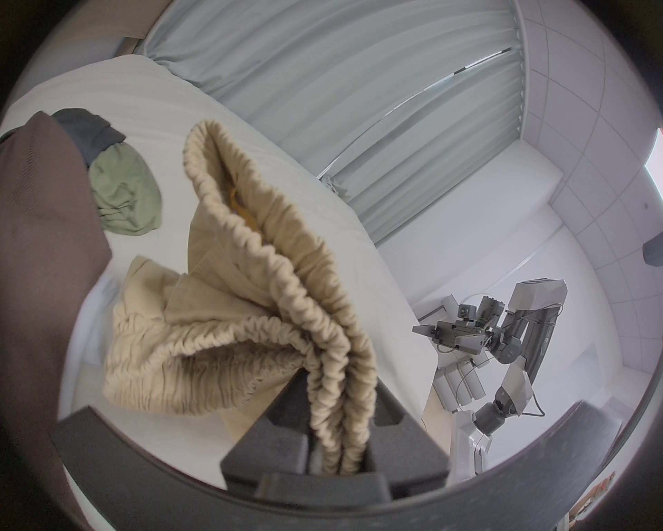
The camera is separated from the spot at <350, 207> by 170.2 centimeters.
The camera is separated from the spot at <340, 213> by 111.3 centimeters.
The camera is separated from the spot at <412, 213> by 202.1 centimeters.
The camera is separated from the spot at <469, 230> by 174.9 centimeters.
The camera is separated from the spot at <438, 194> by 186.7 centimeters.
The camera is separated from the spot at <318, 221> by 66.1 centimeters.
